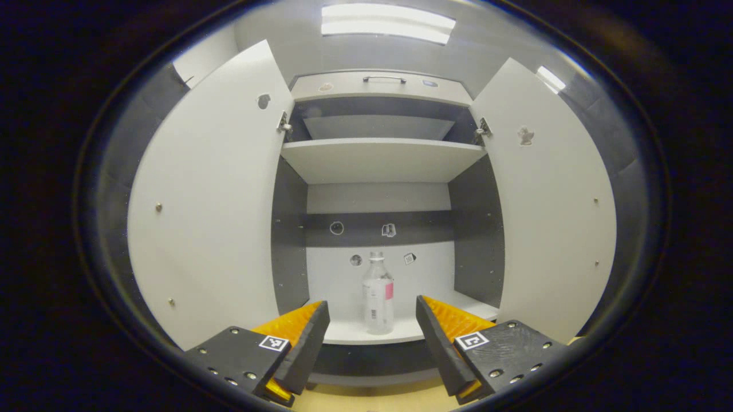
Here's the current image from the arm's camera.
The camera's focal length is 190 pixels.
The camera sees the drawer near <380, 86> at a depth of 38.5 centimetres.
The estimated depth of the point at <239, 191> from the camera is 21.3 centimetres.
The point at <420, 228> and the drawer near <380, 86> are 52.0 centimetres apart.
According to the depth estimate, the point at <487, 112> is 32.1 centimetres from the camera.
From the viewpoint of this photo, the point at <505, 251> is 31.5 centimetres away.
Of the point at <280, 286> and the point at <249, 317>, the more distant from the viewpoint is the point at <280, 286>.
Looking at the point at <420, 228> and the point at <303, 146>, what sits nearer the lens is the point at <303, 146>.
